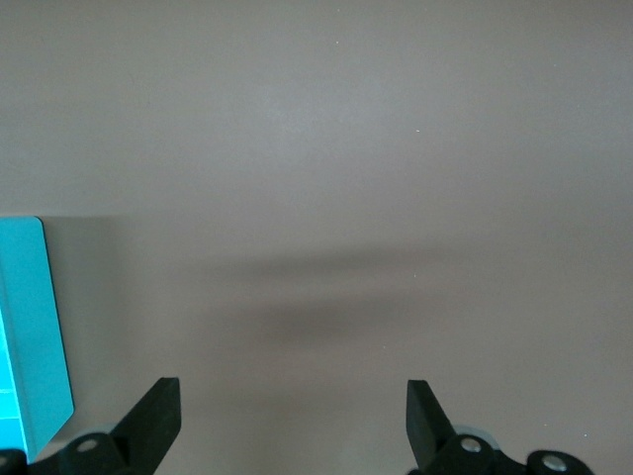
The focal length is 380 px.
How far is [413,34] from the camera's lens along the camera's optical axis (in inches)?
19.08

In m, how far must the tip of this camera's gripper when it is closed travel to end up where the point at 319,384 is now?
0.43

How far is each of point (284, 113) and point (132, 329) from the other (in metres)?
0.38

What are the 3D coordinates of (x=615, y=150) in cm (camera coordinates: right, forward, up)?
(39.7, 51.0, 12.2)

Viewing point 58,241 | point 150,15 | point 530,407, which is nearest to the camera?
point 150,15

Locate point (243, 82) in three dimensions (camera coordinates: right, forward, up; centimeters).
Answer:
(-9.8, 49.6, 20.7)

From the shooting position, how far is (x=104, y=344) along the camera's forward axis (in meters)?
0.56

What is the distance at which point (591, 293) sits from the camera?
1.787 ft

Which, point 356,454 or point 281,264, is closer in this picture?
point 281,264

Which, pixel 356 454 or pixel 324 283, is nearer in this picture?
pixel 324 283

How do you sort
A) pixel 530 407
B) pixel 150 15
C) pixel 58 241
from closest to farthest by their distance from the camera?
pixel 150 15, pixel 58 241, pixel 530 407

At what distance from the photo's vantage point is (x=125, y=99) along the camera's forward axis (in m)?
0.50

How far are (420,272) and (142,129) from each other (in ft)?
1.40

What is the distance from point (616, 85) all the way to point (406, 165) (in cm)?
29.0

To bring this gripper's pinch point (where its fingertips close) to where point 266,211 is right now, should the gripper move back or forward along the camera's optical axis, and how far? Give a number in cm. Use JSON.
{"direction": "forward", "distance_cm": 36.1}

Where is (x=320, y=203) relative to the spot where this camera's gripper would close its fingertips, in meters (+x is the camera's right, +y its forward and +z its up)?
(0.012, 0.359, 0.115)

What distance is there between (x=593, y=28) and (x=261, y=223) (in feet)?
1.62

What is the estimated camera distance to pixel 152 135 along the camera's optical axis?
50.8cm

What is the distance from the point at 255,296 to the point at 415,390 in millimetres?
427

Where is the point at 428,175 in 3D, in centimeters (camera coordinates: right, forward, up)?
(14.7, 51.6, 8.9)

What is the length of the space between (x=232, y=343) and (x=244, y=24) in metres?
0.43

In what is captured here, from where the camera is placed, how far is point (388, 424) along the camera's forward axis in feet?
1.91

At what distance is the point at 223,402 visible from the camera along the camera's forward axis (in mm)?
576

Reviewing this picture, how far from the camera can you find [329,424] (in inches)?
22.92

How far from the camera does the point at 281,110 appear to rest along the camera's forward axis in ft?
1.65

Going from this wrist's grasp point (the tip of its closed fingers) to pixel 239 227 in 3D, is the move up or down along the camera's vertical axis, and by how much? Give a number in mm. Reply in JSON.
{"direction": "up", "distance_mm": 83}

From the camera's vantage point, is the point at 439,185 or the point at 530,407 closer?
the point at 439,185
